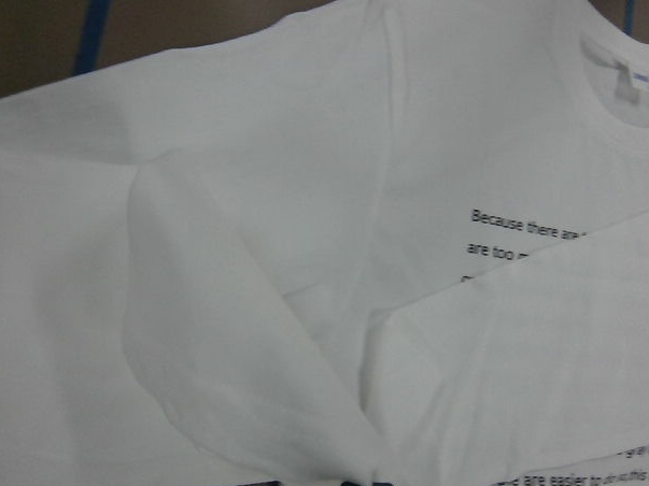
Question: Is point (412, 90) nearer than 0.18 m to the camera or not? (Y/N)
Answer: N

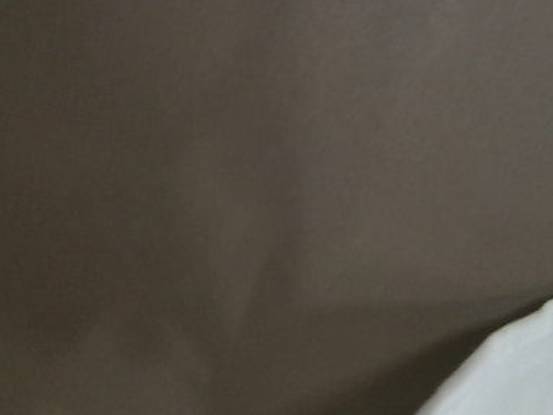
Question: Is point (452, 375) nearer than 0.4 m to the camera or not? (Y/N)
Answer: Y

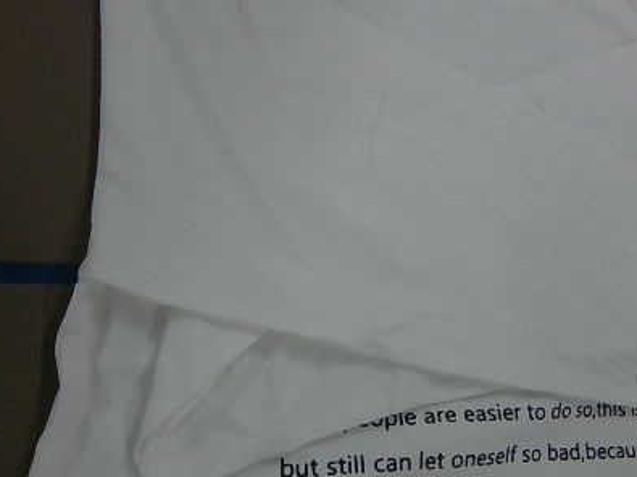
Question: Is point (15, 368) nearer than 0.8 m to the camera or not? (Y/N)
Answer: Y

